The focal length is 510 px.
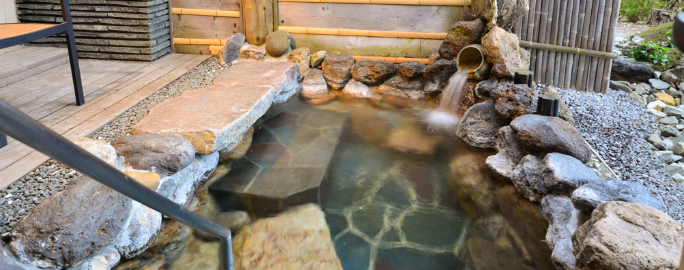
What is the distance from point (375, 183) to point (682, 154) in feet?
6.99

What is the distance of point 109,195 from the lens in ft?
7.65

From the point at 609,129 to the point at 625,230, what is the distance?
1.77m

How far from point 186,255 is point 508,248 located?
1.67m

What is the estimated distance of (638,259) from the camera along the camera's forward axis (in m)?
2.05

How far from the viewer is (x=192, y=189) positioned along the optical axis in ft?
10.1

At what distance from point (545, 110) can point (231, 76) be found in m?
2.59

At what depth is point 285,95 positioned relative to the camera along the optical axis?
486 centimetres

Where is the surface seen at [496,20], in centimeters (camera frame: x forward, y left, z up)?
(446, -135, 101)

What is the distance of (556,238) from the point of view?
264 centimetres

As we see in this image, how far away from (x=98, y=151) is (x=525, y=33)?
12.1 feet

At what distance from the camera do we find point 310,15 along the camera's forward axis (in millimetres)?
5346

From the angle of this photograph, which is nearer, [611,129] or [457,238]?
[457,238]

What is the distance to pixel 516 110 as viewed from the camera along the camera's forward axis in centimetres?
366

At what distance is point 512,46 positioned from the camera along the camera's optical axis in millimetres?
4169

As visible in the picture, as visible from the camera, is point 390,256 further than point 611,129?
No

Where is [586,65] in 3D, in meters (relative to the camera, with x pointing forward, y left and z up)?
(4.47, -2.14, 0.61)

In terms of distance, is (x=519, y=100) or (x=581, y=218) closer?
(x=581, y=218)

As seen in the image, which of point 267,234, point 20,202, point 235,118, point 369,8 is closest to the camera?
point 20,202

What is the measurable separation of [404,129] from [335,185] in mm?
1181

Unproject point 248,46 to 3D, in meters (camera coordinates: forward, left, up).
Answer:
(5.29, 0.98, 0.93)

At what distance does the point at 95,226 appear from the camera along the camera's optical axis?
222 cm

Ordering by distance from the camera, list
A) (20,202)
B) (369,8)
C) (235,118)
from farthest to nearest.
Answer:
(369,8) → (235,118) → (20,202)
